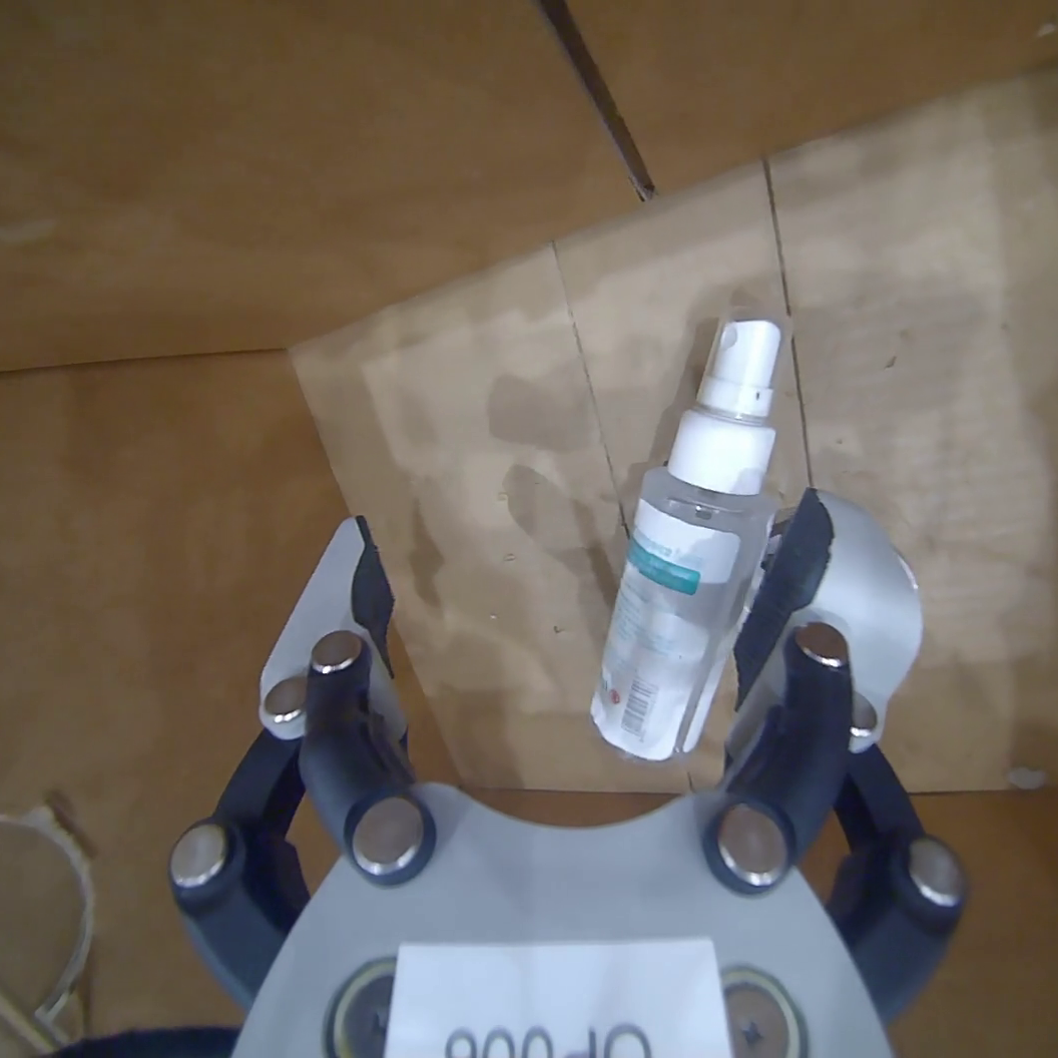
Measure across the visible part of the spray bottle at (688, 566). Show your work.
Real size ≈ 12.3 cm
Endpoints: (632, 755), (762, 319)
Size in pixels = √((762 − 632)² + (755 − 319)²) = 455 px
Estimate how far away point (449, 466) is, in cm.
18.0
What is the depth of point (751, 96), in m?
0.090
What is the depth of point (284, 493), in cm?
17.3
